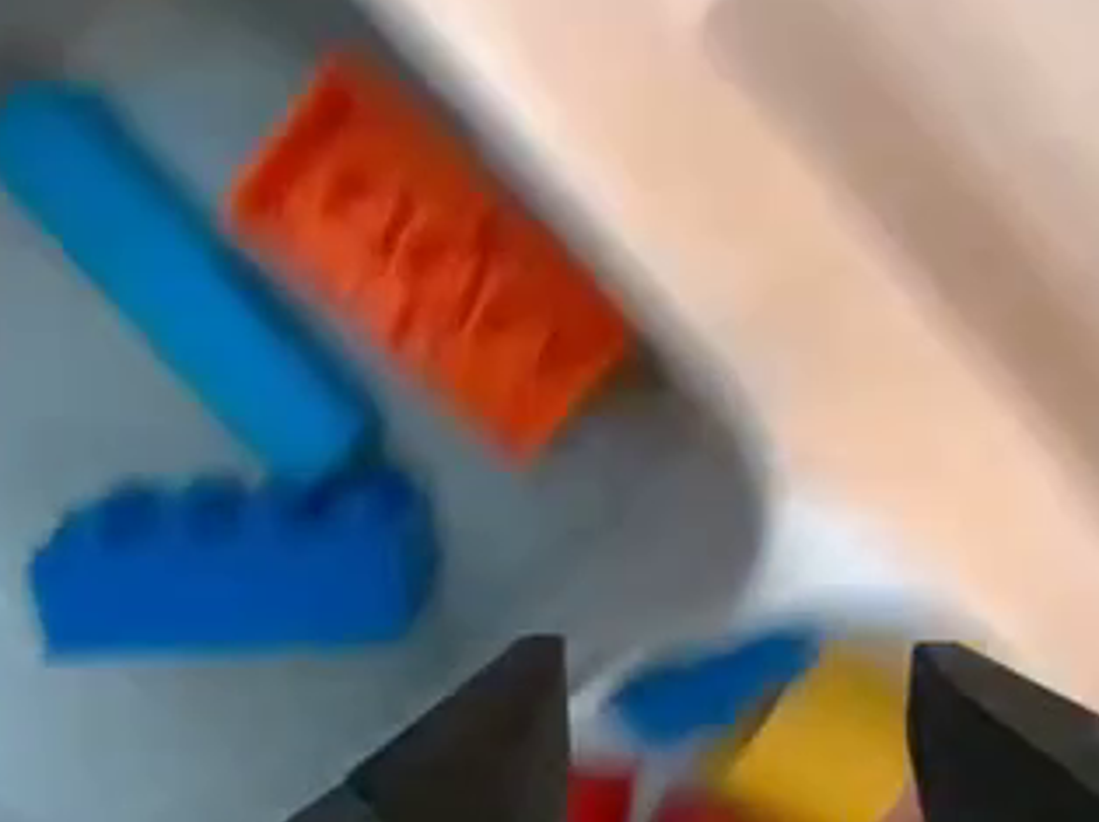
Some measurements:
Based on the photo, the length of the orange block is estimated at 7 centimeters.
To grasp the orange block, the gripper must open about 3 centimeters.
